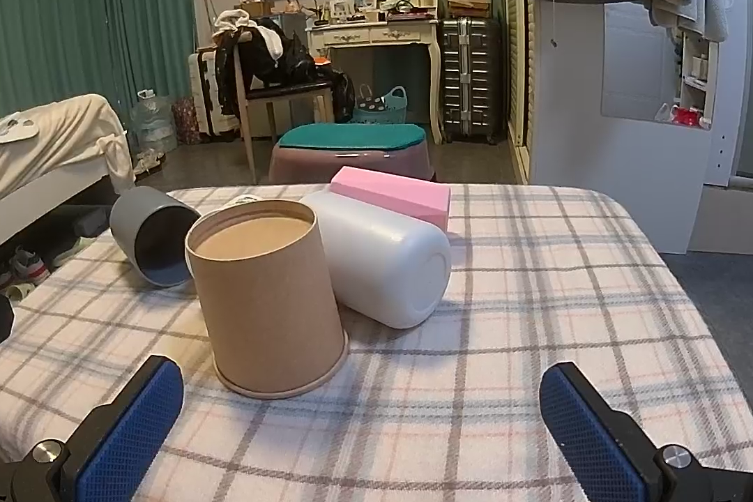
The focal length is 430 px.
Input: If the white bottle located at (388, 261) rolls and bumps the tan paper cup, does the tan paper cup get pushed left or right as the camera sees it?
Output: left
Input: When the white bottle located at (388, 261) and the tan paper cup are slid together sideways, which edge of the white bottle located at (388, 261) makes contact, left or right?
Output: left
